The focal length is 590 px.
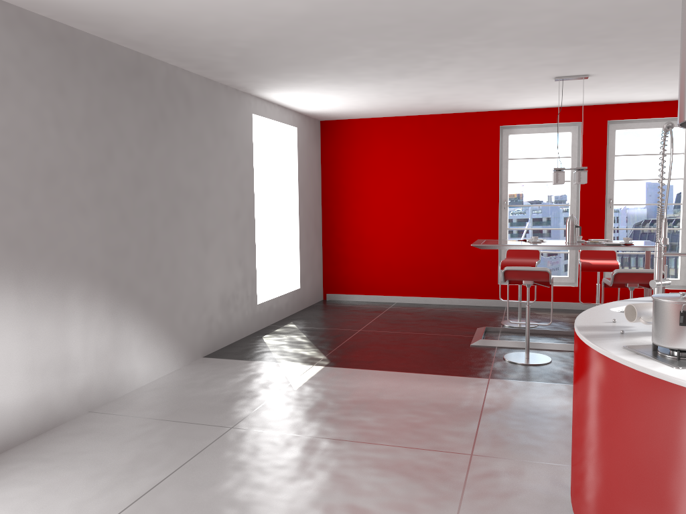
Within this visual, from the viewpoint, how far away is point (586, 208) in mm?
7576

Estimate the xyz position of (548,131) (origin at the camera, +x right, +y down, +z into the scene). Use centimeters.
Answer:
(267, -163, 773)

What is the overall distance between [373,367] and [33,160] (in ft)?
10.0

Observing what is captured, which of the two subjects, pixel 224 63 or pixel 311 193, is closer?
pixel 224 63

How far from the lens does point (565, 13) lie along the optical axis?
3762 millimetres

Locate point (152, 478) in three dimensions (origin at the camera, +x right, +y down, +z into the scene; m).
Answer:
(-1.00, 1.16, 3.10)

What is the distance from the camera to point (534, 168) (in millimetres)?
7834

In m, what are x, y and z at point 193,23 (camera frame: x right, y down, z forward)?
(-0.98, -1.53, 3.87)

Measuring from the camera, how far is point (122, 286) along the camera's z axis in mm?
4437

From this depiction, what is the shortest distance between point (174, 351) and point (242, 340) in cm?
118

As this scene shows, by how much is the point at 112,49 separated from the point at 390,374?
10.7 ft

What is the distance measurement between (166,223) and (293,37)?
186 cm

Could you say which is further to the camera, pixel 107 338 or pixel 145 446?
pixel 107 338

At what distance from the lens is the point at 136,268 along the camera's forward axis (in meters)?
4.59

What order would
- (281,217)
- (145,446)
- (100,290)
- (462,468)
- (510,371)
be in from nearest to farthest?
(462,468) < (145,446) < (100,290) < (510,371) < (281,217)

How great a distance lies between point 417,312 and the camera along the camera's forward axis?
767 cm

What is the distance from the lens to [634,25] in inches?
160

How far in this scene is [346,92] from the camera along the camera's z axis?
251 inches

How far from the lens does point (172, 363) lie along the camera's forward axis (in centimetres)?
508

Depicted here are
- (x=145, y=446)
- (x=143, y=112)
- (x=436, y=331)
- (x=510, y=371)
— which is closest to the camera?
(x=145, y=446)

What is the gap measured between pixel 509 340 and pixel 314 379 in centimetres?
213

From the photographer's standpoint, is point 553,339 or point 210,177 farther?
point 553,339

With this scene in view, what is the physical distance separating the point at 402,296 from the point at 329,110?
2.75 meters
